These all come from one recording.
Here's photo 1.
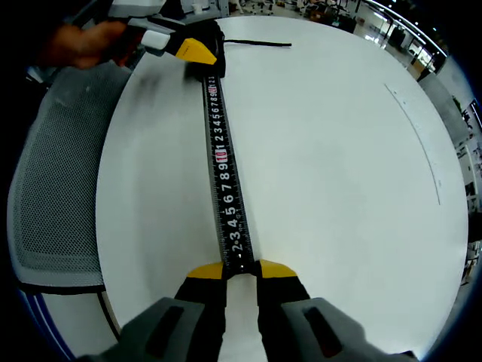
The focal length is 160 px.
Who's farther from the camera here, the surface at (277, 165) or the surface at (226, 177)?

surface at (277, 165)

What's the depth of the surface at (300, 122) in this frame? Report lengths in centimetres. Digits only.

16.4

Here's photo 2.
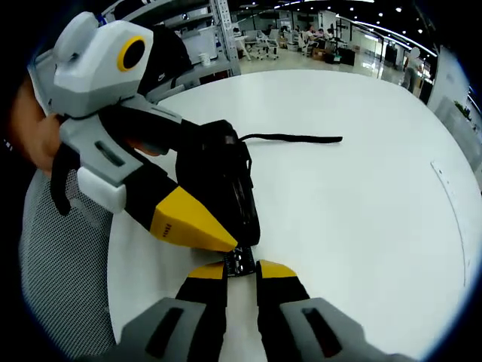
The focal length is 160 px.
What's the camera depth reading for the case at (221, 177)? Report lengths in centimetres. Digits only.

9.5

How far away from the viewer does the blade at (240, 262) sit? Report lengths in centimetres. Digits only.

11.2

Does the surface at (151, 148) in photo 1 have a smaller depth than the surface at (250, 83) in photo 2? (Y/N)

Y

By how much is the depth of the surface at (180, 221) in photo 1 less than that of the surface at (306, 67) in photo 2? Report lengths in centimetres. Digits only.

238.6

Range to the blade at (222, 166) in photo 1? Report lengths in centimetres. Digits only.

13.1

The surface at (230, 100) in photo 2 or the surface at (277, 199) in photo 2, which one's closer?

surface at (277, 199) in photo 2

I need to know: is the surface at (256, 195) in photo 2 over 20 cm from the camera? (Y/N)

N

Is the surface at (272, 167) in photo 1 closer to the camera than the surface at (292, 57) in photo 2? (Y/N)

Y

